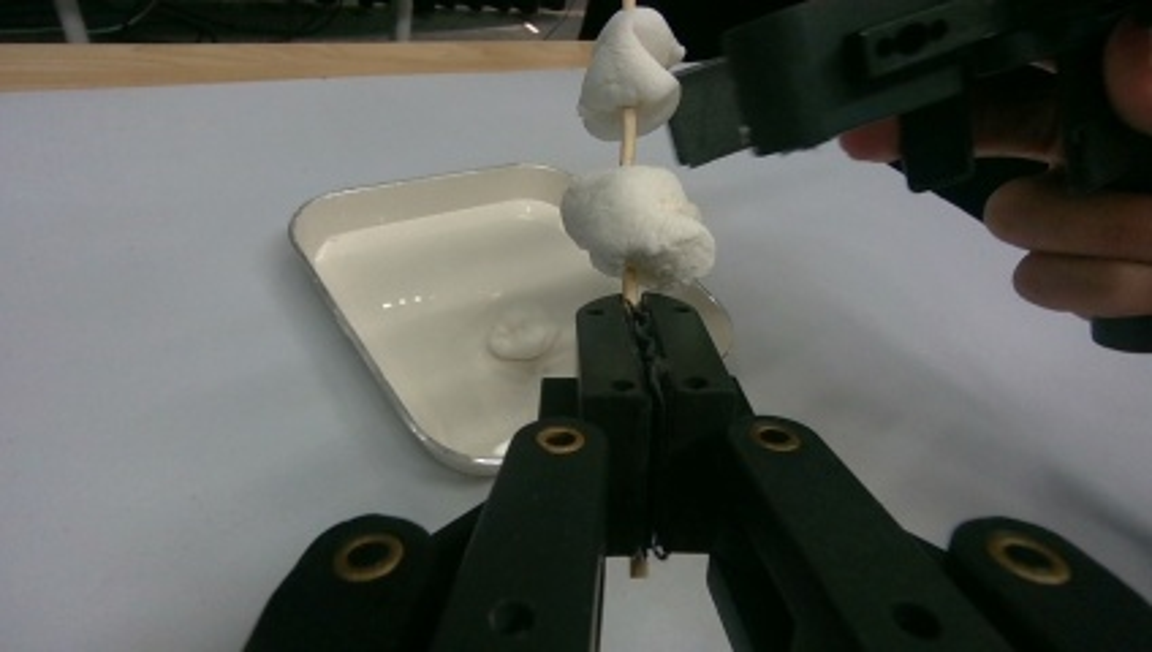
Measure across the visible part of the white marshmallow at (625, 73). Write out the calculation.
Physical span: about 2.3 cm
Edges: (588, 70), (675, 79)
Span in pixels = sqrt((675 - 588)^2 + (79 - 70)^2) = 87 px
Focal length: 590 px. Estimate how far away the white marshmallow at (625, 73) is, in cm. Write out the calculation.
Depth = focal length * physical span / span in pixels = 590 * 2.3 / 87 = 15.6 cm
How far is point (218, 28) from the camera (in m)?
1.684
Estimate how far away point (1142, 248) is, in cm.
13.8
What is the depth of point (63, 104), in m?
0.280
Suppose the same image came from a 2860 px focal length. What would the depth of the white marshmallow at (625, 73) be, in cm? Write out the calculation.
Depth = focal length * physical span / span in pixels = 2860 * 2.3 / 87 = 75.6 cm
